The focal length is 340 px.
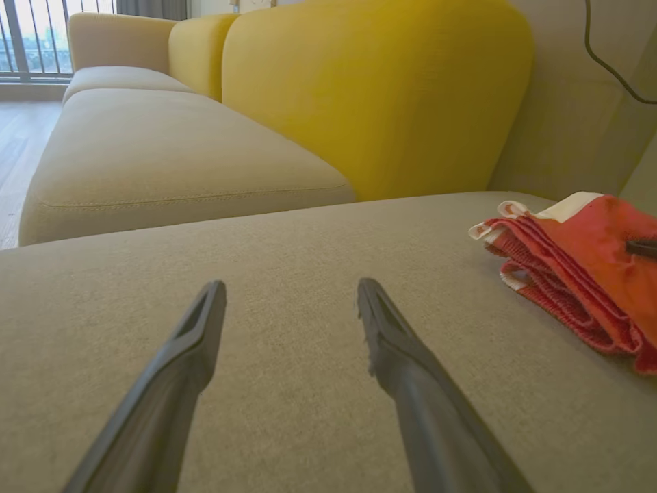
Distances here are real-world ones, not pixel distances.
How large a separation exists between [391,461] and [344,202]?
53.2 centimetres

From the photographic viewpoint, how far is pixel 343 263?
0.957 feet

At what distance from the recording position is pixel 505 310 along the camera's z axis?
0.890 feet

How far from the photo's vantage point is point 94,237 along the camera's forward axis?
27.6 cm

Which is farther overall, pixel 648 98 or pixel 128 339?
pixel 648 98

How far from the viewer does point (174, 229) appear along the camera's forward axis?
305mm

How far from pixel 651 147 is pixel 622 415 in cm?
68.1

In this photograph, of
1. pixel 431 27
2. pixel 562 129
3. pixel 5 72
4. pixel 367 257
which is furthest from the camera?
pixel 5 72

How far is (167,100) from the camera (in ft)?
3.19

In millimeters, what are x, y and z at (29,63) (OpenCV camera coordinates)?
(-2198, -1358, 2117)

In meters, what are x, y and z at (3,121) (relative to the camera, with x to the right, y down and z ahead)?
(-1.859, -0.718, 1.640)

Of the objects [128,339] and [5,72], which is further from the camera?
[5,72]

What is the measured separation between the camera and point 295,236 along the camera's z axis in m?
0.32

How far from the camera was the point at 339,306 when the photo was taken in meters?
0.24

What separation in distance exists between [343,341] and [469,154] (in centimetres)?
56.3

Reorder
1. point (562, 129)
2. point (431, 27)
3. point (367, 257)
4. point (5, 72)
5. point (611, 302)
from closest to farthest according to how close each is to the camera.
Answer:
point (611, 302) < point (367, 257) < point (431, 27) < point (562, 129) < point (5, 72)

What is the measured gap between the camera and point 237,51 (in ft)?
3.48

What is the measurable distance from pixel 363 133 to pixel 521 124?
30.3cm

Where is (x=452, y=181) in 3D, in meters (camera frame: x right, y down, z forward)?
(0.239, -0.128, 0.681)

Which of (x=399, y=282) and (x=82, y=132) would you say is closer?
(x=399, y=282)

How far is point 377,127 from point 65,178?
51.0cm

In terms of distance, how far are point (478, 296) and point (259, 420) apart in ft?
0.65

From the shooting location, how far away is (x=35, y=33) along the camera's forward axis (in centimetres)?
206.0
